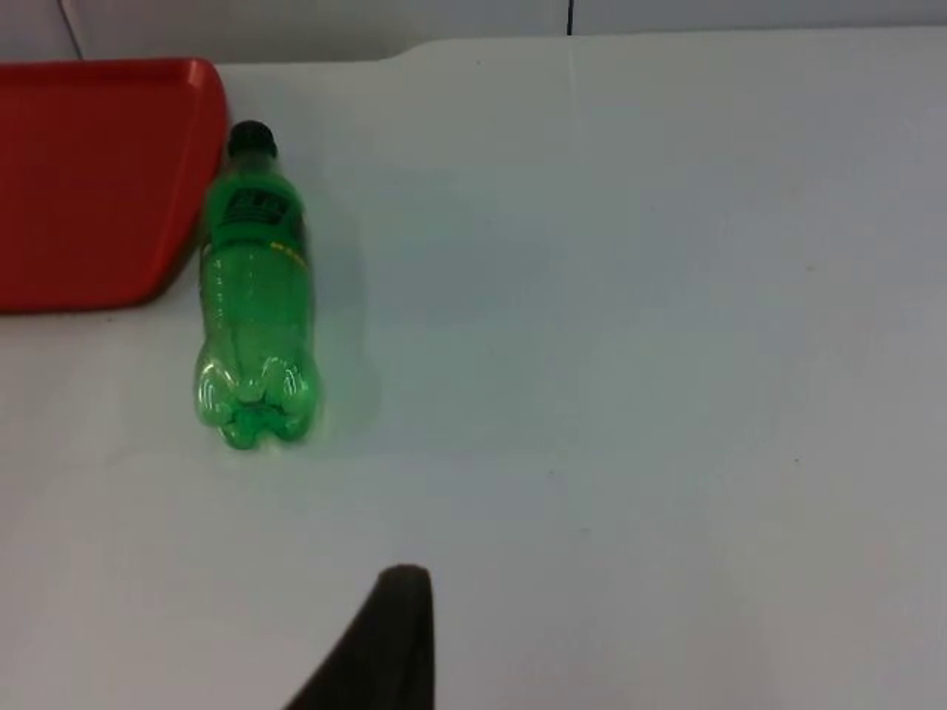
- need width of the bottle
Answer in centimeters. Number only.
= 5.8
- Could you estimate how far the bottle is from the camera? Answer in centimeters. Number only.
= 44.6
